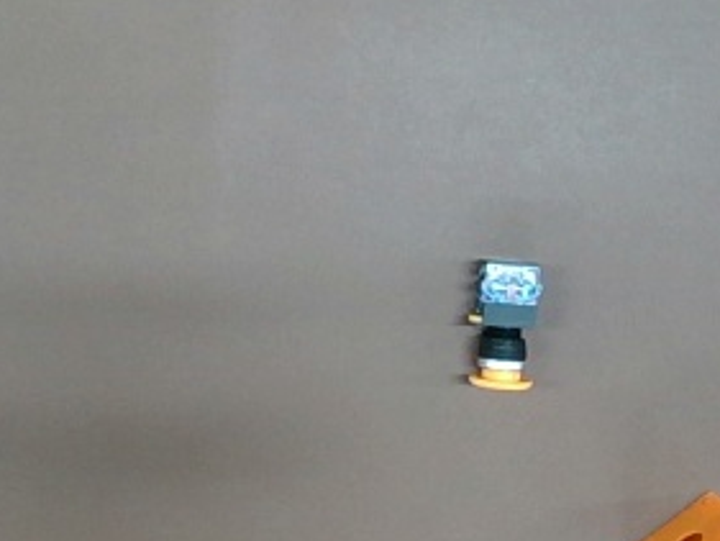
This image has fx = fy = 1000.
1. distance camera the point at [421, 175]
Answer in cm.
I'd estimate 61.0 cm.
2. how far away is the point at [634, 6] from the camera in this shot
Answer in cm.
Maybe 60.2 cm.
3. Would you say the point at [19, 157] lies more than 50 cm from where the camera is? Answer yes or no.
Yes
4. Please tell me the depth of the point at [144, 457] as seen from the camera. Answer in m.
Approximately 0.623 m.
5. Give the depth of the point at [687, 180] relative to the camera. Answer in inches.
Looks like 24.2 in.
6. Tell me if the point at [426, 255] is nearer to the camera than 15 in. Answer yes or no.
No
